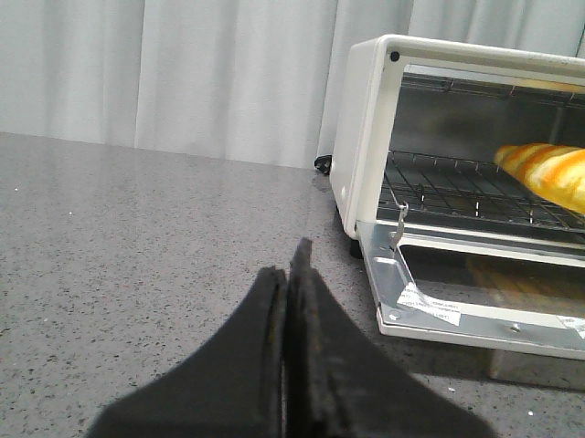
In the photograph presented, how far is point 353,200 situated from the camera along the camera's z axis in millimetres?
402

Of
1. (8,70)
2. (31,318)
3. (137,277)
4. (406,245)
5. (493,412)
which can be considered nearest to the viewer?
(493,412)

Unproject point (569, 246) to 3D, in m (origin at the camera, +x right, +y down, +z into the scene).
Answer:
(0.248, 0.043, 0.406)

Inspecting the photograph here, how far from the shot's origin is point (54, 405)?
0.715 feet

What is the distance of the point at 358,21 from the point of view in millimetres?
724

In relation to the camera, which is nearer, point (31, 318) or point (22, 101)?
point (31, 318)

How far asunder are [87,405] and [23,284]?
0.14 m

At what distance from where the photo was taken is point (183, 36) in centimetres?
71.8

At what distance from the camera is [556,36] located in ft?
2.39

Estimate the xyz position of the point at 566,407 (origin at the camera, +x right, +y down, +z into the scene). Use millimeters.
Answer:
(159, 122, 262)

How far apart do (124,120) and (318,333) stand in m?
0.75

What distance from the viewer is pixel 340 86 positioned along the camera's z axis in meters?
0.75

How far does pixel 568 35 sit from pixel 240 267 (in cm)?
68.0

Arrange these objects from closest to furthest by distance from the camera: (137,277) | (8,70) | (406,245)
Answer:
1. (137,277)
2. (406,245)
3. (8,70)

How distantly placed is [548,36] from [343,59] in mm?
332

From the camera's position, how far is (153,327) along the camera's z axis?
28.8cm

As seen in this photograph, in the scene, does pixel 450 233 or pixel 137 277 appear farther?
pixel 450 233

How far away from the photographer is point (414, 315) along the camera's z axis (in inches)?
10.68

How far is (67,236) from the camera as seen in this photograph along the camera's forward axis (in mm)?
402

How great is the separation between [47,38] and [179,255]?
1.727ft

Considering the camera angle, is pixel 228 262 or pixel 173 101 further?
pixel 173 101

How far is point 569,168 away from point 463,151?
0.703 ft

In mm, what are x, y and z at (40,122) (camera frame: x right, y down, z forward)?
(-422, -127, 754)
